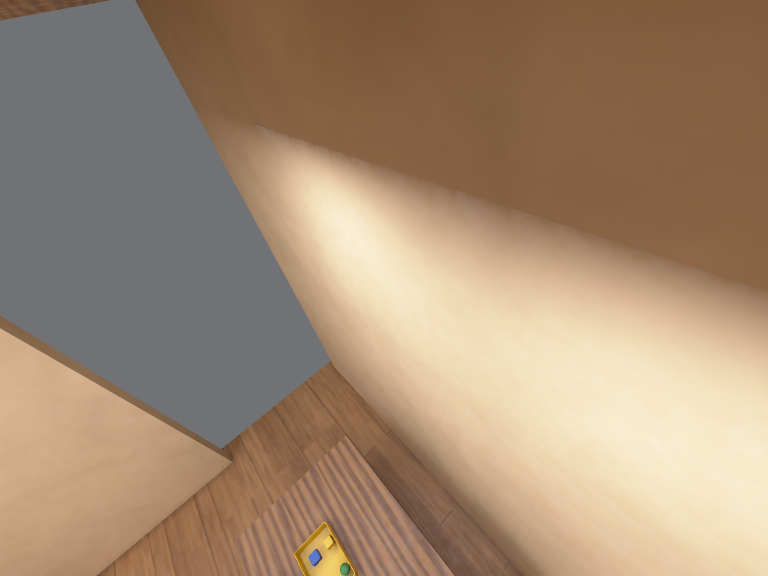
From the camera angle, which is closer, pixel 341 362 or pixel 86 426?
pixel 86 426

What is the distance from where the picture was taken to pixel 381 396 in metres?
2.205

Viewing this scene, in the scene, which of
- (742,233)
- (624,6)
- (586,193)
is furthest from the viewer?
(586,193)

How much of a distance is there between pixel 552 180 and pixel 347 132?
45.5 centimetres

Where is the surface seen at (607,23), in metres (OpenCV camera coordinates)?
(0.201, -0.238, 0.274)

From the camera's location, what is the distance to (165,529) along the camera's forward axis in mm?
2534

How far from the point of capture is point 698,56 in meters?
0.246

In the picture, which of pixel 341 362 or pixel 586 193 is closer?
pixel 586 193

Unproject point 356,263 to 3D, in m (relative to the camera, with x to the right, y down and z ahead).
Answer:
(-0.097, -0.087, 1.077)

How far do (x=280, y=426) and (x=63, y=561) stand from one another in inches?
63.09

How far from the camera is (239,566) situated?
2.283 m

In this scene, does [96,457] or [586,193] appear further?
[96,457]

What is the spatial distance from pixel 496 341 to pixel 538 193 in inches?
14.90

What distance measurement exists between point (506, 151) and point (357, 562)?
1.989m

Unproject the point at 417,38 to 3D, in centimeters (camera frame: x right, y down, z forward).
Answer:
(4.6, -34.4, 42.0)

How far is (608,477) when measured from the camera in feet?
2.191

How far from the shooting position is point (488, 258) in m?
0.561

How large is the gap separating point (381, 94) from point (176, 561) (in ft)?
11.391

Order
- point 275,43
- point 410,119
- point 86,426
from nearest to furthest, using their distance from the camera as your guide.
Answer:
point 410,119 → point 275,43 → point 86,426

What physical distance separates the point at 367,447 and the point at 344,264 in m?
2.163

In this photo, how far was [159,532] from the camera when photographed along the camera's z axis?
252.6 cm

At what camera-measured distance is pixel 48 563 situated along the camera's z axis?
2071 millimetres

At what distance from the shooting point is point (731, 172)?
26.9cm
